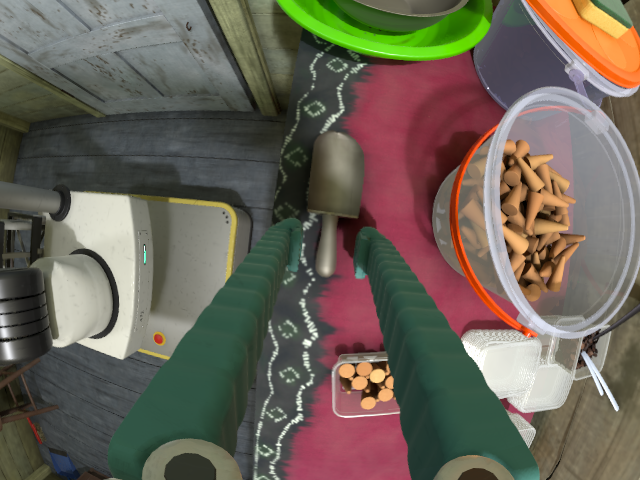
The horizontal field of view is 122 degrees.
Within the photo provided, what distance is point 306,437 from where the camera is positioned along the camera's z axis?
0.348 m

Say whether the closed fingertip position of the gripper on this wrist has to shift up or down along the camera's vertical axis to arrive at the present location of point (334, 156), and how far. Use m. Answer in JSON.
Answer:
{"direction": "up", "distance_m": 0.105}

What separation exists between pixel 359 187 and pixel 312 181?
2.09 inches

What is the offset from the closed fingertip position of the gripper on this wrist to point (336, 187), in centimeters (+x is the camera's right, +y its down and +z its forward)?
(1.0, -6.8, 4.1)

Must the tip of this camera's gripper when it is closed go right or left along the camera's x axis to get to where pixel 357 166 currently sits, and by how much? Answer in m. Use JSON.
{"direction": "right", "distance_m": 0.034}

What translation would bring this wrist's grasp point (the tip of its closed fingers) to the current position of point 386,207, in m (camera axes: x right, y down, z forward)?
(0.069, -0.045, 0.045)

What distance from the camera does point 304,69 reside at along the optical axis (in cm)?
34.7

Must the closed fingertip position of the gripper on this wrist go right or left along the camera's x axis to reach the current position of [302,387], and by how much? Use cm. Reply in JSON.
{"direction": "left", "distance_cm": 3.1}

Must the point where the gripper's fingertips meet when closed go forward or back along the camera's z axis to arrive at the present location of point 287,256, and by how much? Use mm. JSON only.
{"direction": "back", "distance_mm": 39}

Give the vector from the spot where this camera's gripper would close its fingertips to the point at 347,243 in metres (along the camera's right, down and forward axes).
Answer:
(0.023, -0.003, 0.045)

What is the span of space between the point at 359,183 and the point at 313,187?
0.170 feet

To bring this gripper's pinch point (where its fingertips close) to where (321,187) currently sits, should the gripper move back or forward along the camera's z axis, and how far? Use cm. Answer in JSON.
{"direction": "forward", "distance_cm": 3.5}

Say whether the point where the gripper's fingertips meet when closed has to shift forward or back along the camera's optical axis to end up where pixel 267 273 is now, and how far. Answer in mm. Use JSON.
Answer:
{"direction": "back", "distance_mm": 143}

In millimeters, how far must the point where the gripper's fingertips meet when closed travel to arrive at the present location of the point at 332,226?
30

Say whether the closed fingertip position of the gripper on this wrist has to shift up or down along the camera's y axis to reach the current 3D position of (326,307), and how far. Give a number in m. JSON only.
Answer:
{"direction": "down", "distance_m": 0.072}

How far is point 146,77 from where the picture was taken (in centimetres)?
80.6

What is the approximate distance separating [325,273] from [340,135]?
0.537ft

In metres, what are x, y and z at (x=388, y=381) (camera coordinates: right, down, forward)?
(0.077, 0.159, 0.308)

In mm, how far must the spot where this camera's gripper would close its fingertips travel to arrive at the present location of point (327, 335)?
116

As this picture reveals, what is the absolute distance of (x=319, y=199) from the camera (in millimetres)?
338
